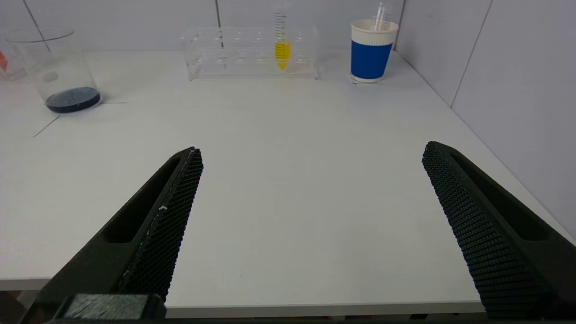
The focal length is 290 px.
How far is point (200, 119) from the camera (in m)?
0.422
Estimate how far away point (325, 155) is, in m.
0.355
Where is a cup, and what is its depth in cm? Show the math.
Pixel: (372, 42)
Edge pixels: (374, 82), (375, 30)
Apparent span = √((375 - 374)² + (82 - 30)²) = 52 px
True span ≈ 8.8 cm
Depth = focal length · true span / apparent span = 290 · 8.8 / 52 = 49.1 cm
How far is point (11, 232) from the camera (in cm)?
26.4
